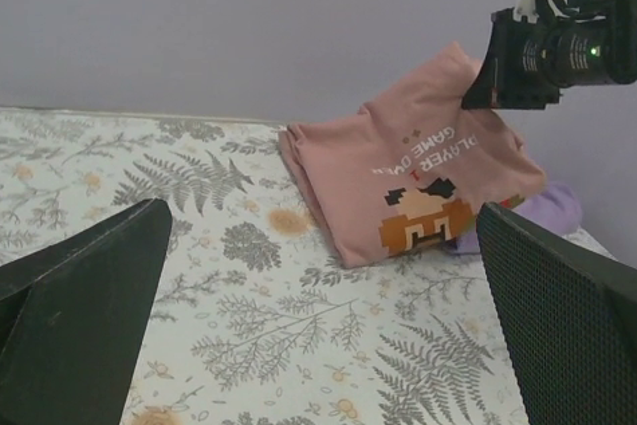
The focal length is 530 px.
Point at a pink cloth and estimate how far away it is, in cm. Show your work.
Position in the image: (396, 177)
Edges: (313, 213), (497, 115)
Span in pixels = √((497 - 313)² + (213 - 115)²) = 208 px
True span ≈ 22.9 cm
Distance = focal length × true span / span in pixels = 530 × 22.9 / 208 = 58.4 cm
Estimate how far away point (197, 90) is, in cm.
65.0
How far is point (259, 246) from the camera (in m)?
0.501
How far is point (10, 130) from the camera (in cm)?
50.3
